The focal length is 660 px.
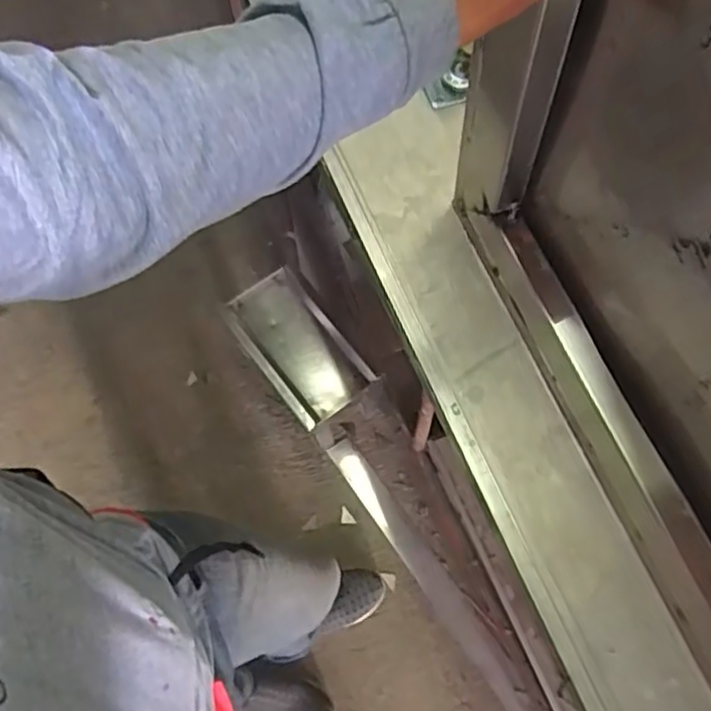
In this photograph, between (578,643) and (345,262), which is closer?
(578,643)

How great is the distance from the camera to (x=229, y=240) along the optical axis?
150.3cm

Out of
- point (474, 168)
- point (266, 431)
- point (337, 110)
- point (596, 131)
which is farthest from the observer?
point (266, 431)

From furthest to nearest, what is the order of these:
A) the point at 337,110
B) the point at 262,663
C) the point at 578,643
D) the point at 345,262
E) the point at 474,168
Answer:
1. the point at 345,262
2. the point at 262,663
3. the point at 474,168
4. the point at 578,643
5. the point at 337,110

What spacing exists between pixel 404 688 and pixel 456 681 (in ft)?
0.319

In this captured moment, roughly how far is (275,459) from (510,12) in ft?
3.662

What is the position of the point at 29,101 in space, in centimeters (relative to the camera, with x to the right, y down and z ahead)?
(-14.0, -10.9, 28.9)

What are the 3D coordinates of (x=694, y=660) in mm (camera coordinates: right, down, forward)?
(276, 248, 520)

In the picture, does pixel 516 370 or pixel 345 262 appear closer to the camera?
pixel 516 370

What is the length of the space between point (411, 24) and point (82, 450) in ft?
4.126

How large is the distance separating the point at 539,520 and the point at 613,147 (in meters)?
0.327

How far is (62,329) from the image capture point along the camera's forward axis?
1.460m

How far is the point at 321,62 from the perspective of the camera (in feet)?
1.135

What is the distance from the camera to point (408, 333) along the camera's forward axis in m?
0.666

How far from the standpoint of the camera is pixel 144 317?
1.478 meters

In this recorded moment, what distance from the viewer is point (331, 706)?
3.856ft

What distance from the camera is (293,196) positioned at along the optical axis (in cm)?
151.8

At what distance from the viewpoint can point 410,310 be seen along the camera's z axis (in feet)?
2.184

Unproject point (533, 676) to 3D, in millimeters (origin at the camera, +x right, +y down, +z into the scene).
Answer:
(323, 584, 1169)

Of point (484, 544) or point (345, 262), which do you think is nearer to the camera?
point (484, 544)

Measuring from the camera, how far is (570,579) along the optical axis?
571 mm

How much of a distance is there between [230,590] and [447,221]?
0.435 metres

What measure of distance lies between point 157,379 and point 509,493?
1.027 metres
